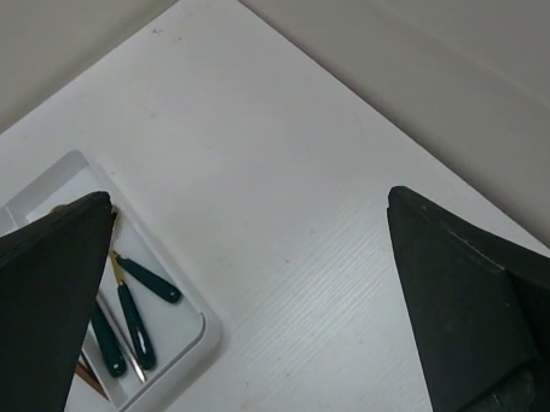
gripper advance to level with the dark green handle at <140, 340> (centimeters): 5.6
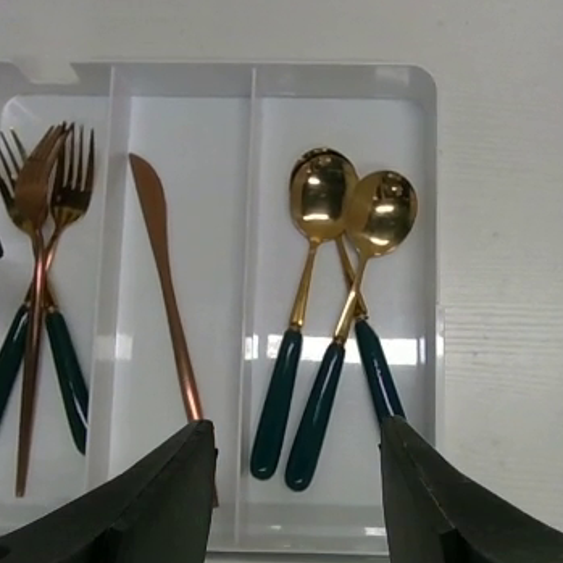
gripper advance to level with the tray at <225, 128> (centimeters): 26.6
